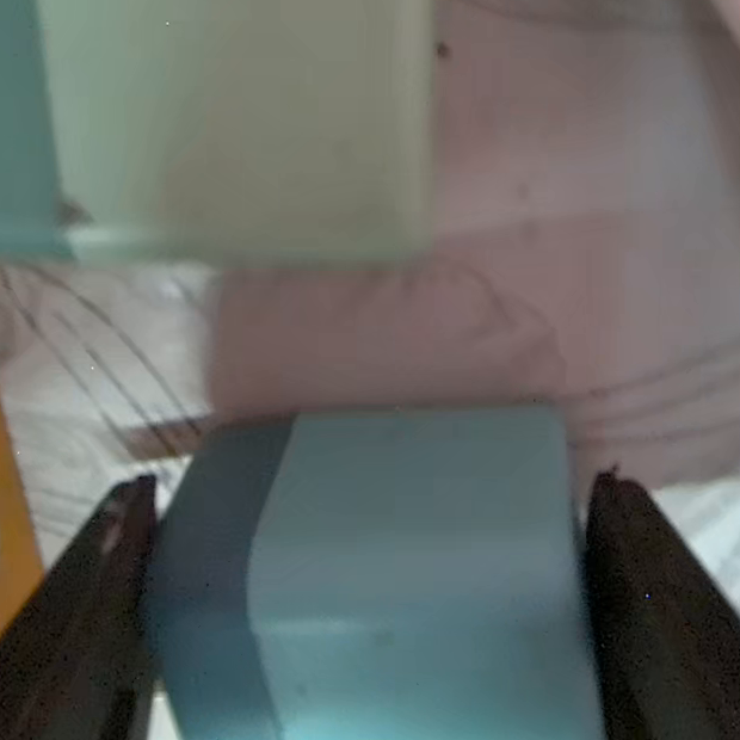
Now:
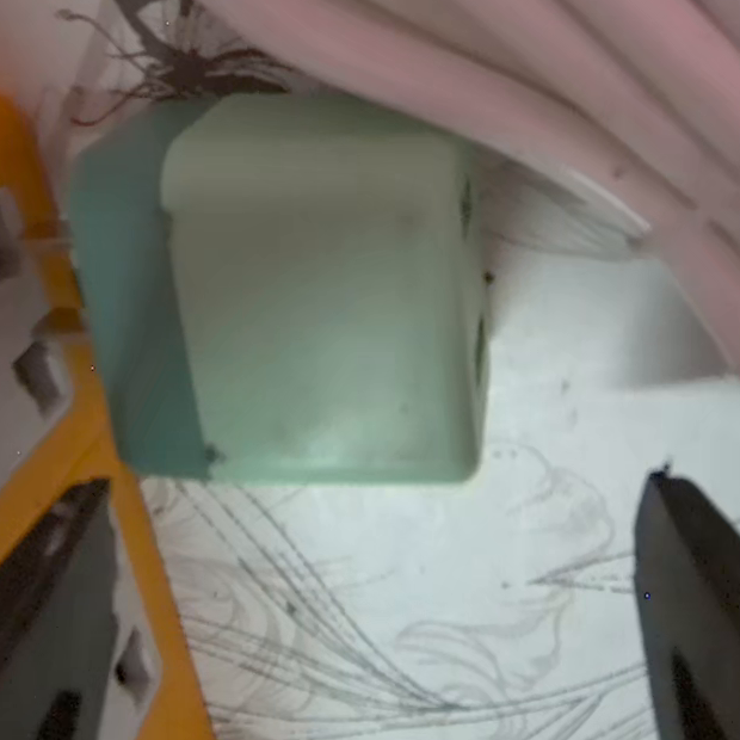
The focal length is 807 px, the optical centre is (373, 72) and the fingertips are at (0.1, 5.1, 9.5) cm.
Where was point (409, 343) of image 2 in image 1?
[359, 49]
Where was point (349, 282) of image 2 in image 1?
out of view
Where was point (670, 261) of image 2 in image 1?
out of view
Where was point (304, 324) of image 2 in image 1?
[216, 23]
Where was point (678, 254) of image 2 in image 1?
out of view
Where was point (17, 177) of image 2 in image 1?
out of view
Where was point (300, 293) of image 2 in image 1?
out of view
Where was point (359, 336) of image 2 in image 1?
[291, 40]
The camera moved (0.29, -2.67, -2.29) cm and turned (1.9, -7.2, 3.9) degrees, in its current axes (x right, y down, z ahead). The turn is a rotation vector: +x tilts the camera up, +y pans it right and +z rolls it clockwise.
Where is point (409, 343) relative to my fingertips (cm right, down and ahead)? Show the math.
Match in image 1: (359, 49)
Lens distortion: small
With the camera's turn undone = (359, 49) rotated by (-1.9, 7.2, -3.9) degrees = (460, 73)
Shift in y = 73 - 343 = -270 px
Pixels from centre = 73 - 72 = 1 px
Depth = (focal length * move down - pixels from centre * move ahead) / shift = (807 * (-2.67) - 1 * (-2.29)) / (-270) = (-2154.69 - (-2.29)) / (-270) = -2152.4 / (-270) = 8.0 cm
Right of the camera ≈ 0.4 cm
Down from the camera ≈ 2.5 cm
Offset = (right, down, depth) - fingertips = (0.4, 2.5, 8.0) - (0.1, 5.1, 9.5) = (0.3, -2.6, -1.5) cm
Would closing now pinch that exact spot? no
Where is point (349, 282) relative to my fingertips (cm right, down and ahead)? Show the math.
Match in image 1: out of view, so can't triangulate
Depth by eye ≈ 8.8 cm
Right of the camera ≈ -0.3 cm
Down from the camera ≈ 2.1 cm
Offset = (right, down, depth) - fingertips = (-0.3, 2.1, 8.8) - (0.1, 5.1, 9.5) = (-0.4, -3.0, -0.7) cm
Would closing now pinch that exact spot? no
